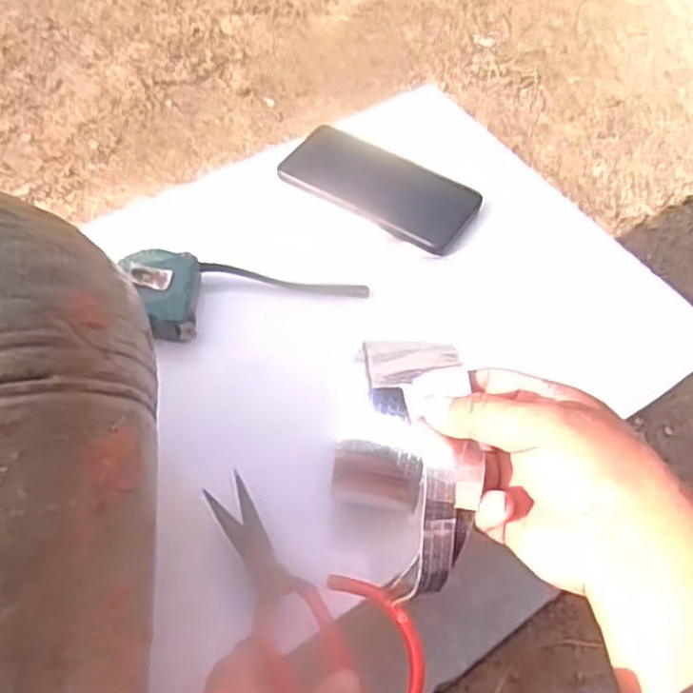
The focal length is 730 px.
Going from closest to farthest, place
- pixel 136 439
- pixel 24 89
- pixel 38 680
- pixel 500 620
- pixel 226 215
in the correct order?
pixel 38 680, pixel 136 439, pixel 226 215, pixel 500 620, pixel 24 89

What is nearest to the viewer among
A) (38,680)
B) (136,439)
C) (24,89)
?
(38,680)

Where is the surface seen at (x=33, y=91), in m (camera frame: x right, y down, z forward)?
(-0.518, -0.422, 1.211)

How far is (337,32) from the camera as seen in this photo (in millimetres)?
1366

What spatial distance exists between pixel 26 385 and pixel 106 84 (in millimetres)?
1102

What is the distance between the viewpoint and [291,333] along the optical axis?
0.539 meters

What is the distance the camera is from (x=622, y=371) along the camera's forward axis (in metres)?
0.531

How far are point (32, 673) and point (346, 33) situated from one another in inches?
51.75

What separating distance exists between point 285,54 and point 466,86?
0.333m

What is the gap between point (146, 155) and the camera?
45.54 inches

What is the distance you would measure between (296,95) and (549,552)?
1083 millimetres

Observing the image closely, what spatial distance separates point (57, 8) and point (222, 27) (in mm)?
306

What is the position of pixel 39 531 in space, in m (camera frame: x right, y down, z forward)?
(-0.112, 0.068, 0.267)

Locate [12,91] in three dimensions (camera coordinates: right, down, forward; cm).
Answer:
(-55.0, -42.0, 120.6)

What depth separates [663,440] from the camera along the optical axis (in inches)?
35.86

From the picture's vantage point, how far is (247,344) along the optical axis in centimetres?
53.0

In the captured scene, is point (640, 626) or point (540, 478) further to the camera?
point (540, 478)

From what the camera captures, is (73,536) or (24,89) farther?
(24,89)

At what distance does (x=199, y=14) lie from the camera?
135.5 centimetres

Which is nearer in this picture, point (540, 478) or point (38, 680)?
point (38, 680)

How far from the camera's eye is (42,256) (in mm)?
295

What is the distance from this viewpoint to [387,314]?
55.0 centimetres

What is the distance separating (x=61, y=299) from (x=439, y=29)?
1269mm
